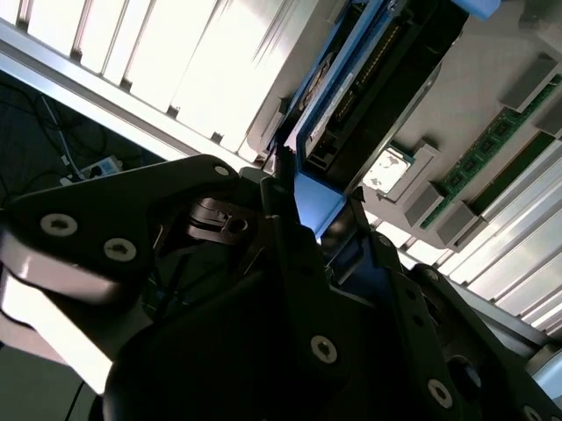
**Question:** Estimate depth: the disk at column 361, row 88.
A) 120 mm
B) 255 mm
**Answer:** A

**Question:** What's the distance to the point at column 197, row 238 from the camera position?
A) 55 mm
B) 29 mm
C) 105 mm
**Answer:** C

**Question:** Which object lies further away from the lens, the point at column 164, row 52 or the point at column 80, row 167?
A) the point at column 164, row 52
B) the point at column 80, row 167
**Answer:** B

